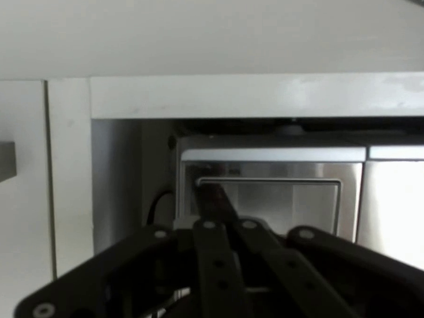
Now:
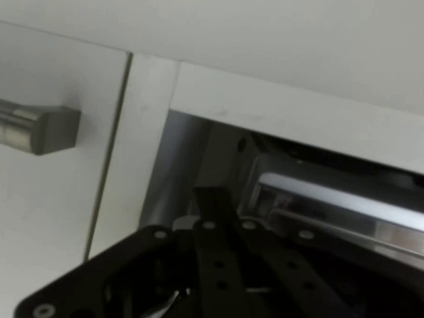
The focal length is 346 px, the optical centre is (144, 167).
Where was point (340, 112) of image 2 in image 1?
[223, 86]
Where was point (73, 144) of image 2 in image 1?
[15, 173]
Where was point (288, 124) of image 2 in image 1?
[189, 105]
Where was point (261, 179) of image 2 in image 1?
[183, 157]
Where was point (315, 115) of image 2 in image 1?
[206, 93]
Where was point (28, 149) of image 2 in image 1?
out of view
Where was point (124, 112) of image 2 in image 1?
[53, 132]
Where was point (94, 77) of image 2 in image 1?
[18, 109]
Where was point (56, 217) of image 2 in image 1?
[17, 244]
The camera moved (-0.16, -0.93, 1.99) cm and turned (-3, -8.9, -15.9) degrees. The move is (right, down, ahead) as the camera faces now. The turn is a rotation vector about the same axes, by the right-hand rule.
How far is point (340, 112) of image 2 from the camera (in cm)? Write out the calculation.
In image 1: (223, 86)
Lens distortion: small
Corrected for the turn = (223, 86) rotated by (3, 8.9, 15.9) degrees = (306, 96)
Shift in x = 306 - 340 = -34 px
Pixels from centre = 306 - 144 = 162 px
Depth = (focal length × move right - pixels from centre × move ahead) / shift = (346 × (-0.16) - 162 × 1.99) / (-34) = (-55.36 - 322.38) / (-34) = -377.74 / (-34) = 11.1 cm
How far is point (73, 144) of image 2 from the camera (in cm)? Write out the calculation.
In image 1: (15, 173)
Lens distortion: small
Corrected for the turn = (15, 173) rotated by (3, 8.9, 15.9) degrees = (78, 128)
Shift in y = 128 - 144 = -16 px
Pixels from centre = 128 - 167 = -39 px
Depth = (focal length × move down - pixels from centre × move ahead) / shift = (346 × (-0.93) - (-39) × 1.99) / (-16) = (-321.78 - (-77.61)) / (-16) = -244.17 / (-16) = 15.3 cm
